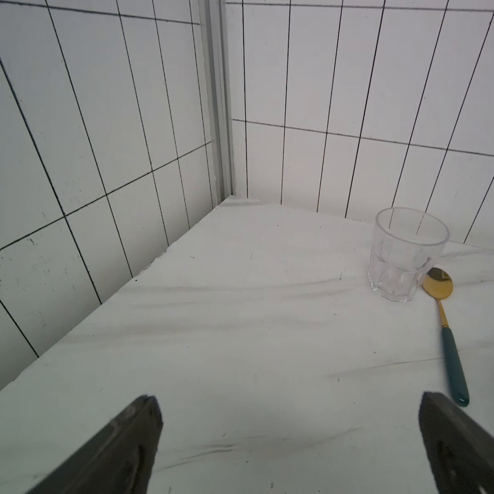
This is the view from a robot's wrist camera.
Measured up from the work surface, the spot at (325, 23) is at 0.275m.
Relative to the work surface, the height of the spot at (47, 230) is 0.078m.
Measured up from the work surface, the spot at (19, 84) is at 0.206m.
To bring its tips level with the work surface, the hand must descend 0.150m.
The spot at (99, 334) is 0.000m above the work surface.
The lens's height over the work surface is 0.245m.
